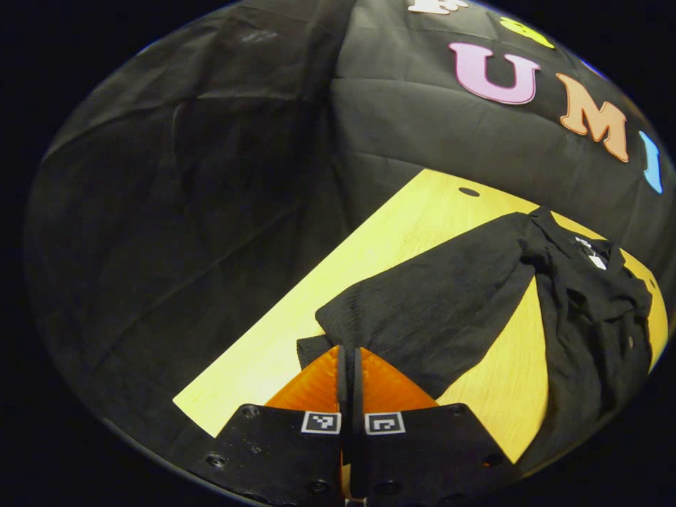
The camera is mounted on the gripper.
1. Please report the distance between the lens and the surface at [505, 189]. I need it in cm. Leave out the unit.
53
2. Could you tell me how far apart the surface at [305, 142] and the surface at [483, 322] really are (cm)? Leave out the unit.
67
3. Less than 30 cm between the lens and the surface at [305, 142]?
No
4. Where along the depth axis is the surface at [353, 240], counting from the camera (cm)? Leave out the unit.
26
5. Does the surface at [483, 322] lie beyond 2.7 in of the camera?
Yes
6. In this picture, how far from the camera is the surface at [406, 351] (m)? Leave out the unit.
0.14
